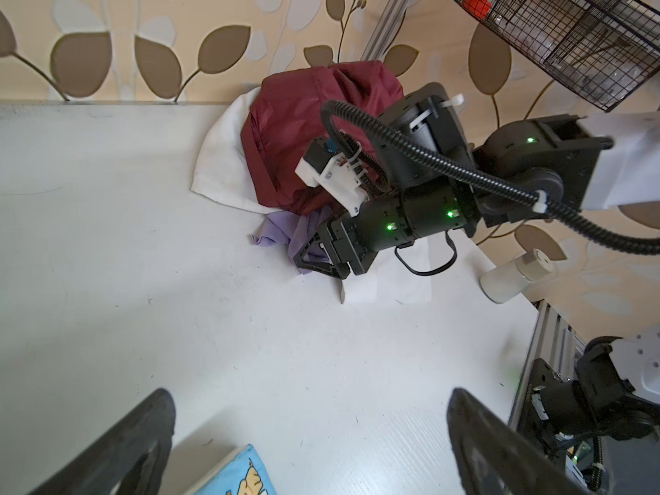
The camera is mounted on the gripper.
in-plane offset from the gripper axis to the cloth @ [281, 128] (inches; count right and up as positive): [-1.6, 2.0]
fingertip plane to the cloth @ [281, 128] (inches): 15.4
